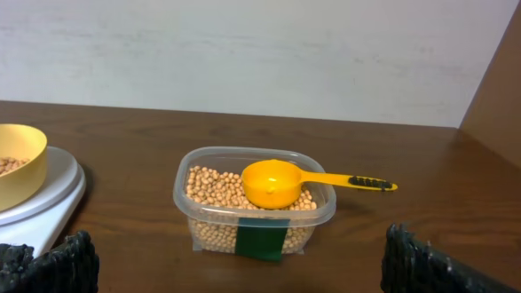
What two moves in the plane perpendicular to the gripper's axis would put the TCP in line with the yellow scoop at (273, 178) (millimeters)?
Right: 40 mm / down: 72 mm.
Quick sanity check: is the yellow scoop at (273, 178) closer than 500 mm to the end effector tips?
Yes.
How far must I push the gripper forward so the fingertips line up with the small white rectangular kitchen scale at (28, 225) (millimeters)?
153 mm.
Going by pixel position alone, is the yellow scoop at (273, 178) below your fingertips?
No.
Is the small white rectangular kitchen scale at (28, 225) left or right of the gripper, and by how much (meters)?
Left: 0.202 m.
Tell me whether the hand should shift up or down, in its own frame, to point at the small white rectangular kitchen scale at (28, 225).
Down.
